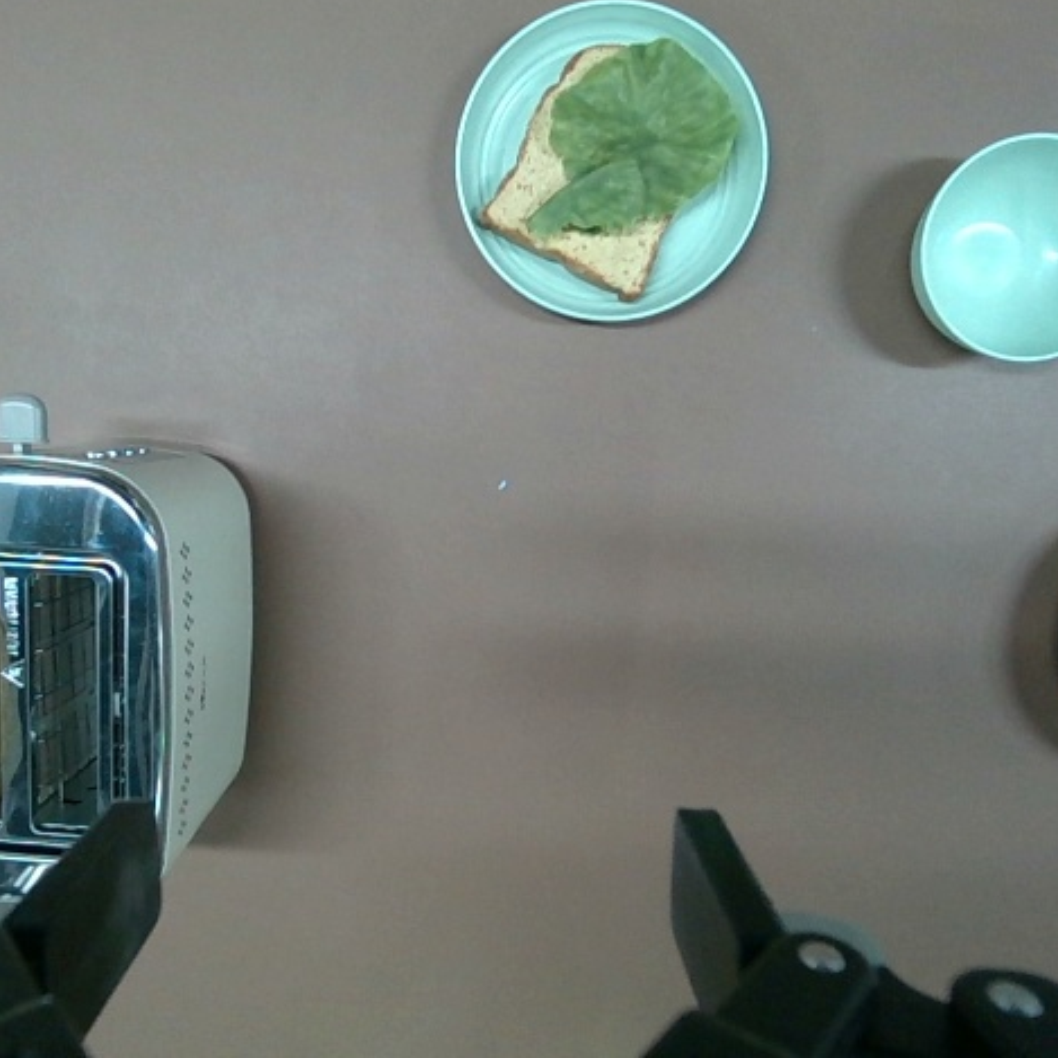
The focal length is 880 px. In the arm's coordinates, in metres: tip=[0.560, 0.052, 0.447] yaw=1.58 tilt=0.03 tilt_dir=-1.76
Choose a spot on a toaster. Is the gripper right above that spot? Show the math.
Toaster: at (57, 655)
Going straight down, the gripper lands at: (478, 563)
Gap right in the image: about -0.224 m
Gap up in the image: about -0.028 m
Image right, in the arm's axes = (cos(yaw), sin(yaw)) = (cos(1.58), sin(1.58)) = (-0.009, 1.000)
Image up, in the arm's axes = (-sin(yaw), cos(yaw)) = (-1.000, -0.009)
Move = gap right * image right + gap up * image up = -0.224 * (-0.009, 1.000) + (-0.028) * (-1.000, -0.009) = (0.030, -0.224) m
Target = tip + move = (0.560, 0.052) + (0.030, -0.224) = (0.590, -0.172) m
Distance to move = sqrt(0.030^2 + (-0.224)^2) = 0.226 m
Lined up (within 0.02 m)? 0.226 >= 0.02, so no
